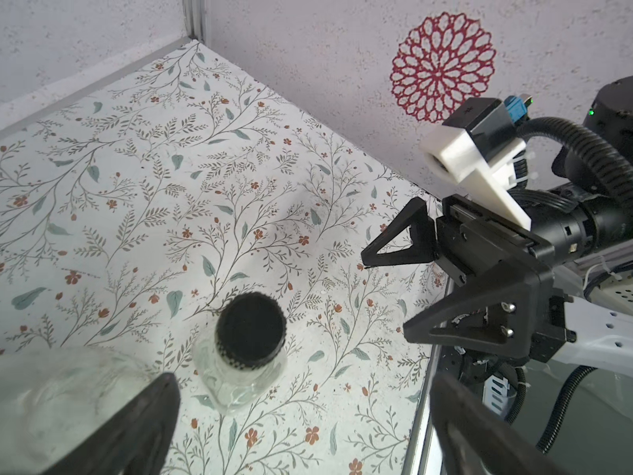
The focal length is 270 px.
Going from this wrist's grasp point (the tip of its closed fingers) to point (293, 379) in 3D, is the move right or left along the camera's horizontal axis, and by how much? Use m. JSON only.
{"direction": "left", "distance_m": 0.027}

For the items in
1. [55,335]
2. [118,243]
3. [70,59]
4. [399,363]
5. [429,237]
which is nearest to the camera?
[429,237]

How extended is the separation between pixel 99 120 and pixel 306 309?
44.4 centimetres

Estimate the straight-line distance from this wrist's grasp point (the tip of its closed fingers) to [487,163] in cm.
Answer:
16.9

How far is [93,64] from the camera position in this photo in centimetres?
46.8

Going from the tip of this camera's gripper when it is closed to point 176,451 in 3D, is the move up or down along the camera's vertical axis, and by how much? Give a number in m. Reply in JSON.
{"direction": "down", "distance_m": 0.164}

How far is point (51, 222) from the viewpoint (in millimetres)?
340

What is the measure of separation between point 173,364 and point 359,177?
42.5cm

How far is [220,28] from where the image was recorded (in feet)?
1.929

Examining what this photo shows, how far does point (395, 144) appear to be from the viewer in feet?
2.000

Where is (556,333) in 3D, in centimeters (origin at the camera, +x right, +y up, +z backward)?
(26.1, -9.8, -29.8)

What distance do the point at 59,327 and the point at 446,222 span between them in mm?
430

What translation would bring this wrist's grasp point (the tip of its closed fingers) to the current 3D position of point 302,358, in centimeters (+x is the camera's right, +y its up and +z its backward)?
(-1.7, -10.2, -26.1)

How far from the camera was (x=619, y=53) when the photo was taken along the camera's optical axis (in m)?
0.377

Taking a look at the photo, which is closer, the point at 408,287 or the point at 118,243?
the point at 118,243

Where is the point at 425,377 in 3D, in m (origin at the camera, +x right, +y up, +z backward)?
(0.159, -0.193, -0.396)

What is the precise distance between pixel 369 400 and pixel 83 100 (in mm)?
634

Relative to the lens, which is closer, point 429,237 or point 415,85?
point 429,237

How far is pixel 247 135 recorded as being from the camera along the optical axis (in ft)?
1.644

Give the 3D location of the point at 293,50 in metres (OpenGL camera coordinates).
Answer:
(-0.050, 0.372, -0.559)

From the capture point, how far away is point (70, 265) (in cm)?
32.5

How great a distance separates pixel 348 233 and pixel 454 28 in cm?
35.5

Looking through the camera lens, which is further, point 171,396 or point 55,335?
point 55,335

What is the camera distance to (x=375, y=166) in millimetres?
564

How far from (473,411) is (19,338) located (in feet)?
1.402

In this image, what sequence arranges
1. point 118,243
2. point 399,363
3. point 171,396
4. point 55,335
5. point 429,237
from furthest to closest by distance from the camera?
1. point 399,363
2. point 118,243
3. point 55,335
4. point 429,237
5. point 171,396

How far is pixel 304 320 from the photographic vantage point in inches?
14.94
